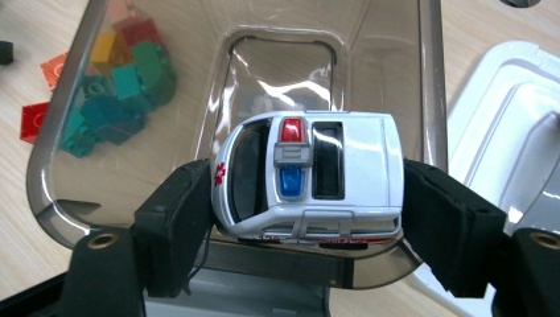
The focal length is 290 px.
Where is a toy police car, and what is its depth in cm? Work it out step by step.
Pixel: (308, 188)
Endpoints: (214, 177), (402, 177)
Size in the image = 402 - 214 = 188 px
Real size ~ 5.5 cm
Depth = focal length * real size / size in the image = 290 * 5.5 / 188 = 8.5 cm
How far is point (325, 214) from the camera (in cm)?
7.6
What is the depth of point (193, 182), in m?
0.08
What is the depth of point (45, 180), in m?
0.11
